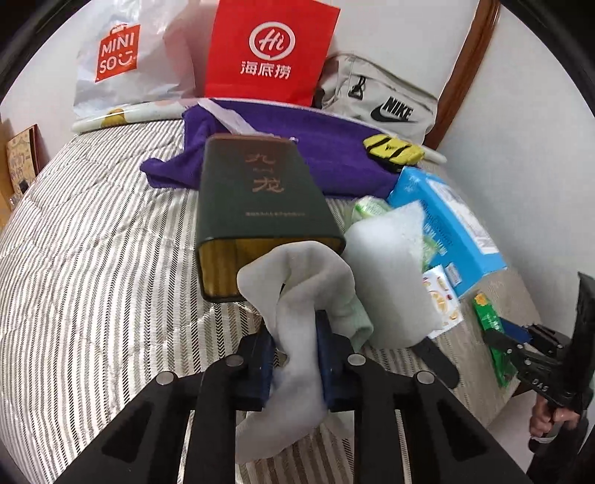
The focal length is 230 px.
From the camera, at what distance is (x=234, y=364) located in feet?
0.247

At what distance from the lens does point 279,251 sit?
0.102m

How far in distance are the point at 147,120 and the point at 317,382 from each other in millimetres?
434

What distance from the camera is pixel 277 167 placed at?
143 millimetres

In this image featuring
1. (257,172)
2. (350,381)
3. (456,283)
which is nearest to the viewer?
(350,381)

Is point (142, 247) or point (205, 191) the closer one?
point (205, 191)

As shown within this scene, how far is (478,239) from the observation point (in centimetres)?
18.1

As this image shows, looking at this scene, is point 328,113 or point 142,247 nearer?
point 142,247

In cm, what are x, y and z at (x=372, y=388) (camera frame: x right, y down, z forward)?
(2.5, 4.2, 6.1)

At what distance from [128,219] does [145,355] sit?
12.3 cm

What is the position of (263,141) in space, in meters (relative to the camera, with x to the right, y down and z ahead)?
(-0.024, -0.094, 0.167)

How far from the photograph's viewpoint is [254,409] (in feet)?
0.215

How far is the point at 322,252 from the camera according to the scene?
10.7cm

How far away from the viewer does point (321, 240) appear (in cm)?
11.5

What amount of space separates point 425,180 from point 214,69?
411 millimetres

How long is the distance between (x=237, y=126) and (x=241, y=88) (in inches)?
7.84

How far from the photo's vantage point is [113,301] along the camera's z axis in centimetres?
11.9

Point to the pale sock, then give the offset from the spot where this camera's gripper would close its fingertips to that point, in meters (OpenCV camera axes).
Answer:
[297, 298], offset (0.002, -0.017, -0.026)
